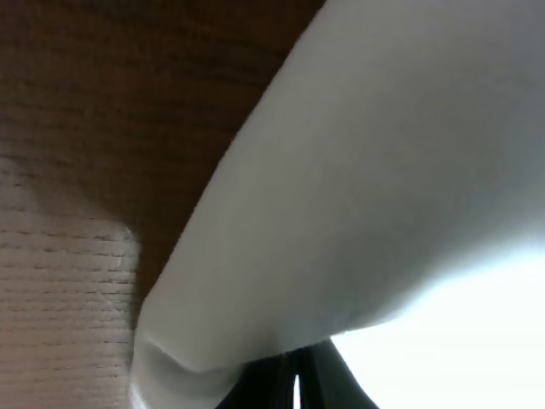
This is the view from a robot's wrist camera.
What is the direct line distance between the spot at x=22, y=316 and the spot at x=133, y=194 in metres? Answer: 0.042 meters.
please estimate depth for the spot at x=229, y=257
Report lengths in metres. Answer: 0.072 meters.
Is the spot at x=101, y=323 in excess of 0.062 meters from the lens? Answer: Yes.
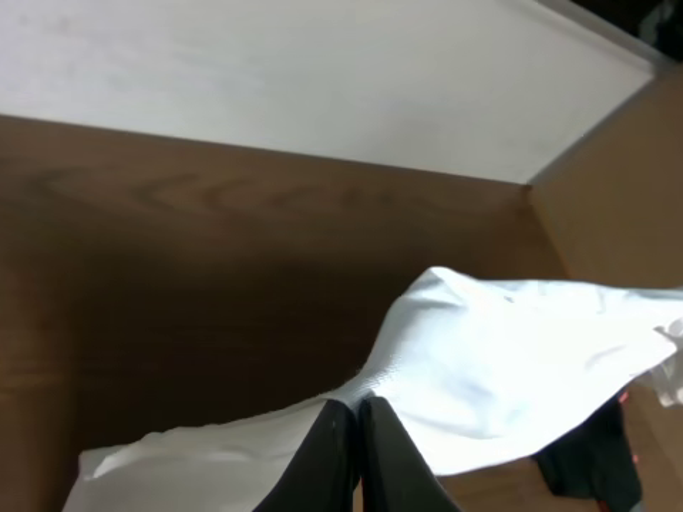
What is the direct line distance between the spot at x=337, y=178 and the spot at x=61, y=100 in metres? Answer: 0.421 meters.
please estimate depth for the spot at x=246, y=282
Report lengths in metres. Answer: 0.622 meters.
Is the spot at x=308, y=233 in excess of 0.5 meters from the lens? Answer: Yes.
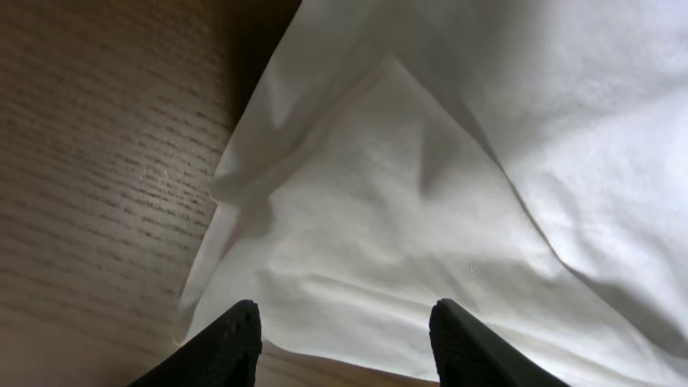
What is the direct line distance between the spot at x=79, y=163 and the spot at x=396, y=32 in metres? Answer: 0.110 meters.
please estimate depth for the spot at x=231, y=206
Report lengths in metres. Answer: 0.125 meters.
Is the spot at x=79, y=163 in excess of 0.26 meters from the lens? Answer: No.
